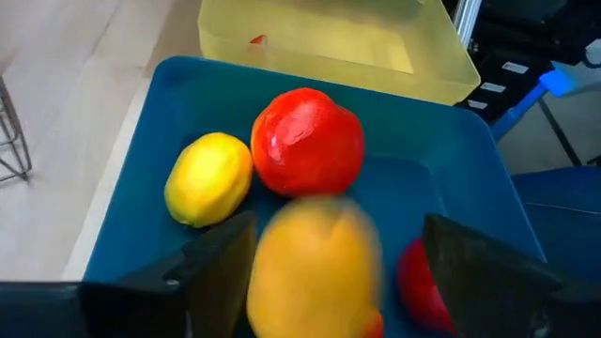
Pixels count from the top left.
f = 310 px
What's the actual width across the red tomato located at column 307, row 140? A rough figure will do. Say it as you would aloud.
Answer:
eight centimetres
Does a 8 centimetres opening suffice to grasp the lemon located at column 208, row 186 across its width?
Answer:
yes
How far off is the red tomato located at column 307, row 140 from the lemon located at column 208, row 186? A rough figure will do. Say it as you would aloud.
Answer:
seven centimetres
